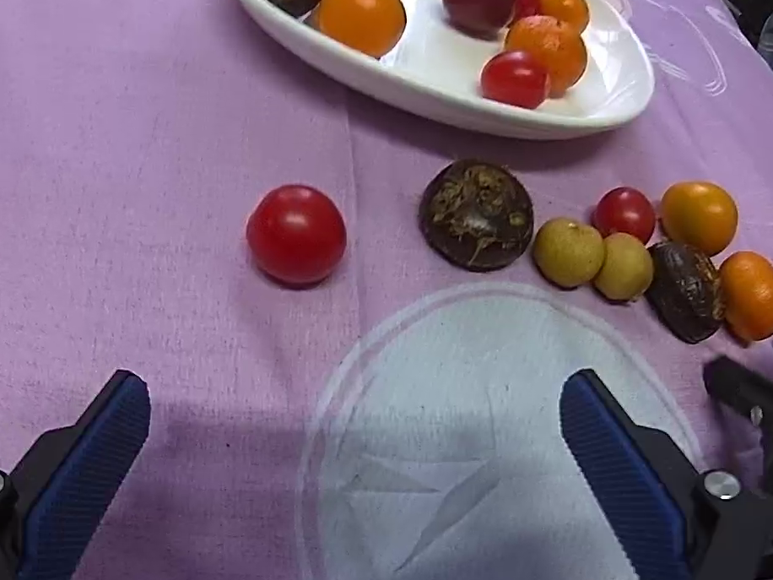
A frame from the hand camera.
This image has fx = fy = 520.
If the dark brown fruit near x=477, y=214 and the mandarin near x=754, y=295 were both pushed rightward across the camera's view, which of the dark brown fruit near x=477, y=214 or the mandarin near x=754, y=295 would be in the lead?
the mandarin
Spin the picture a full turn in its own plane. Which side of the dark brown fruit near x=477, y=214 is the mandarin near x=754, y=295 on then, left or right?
right
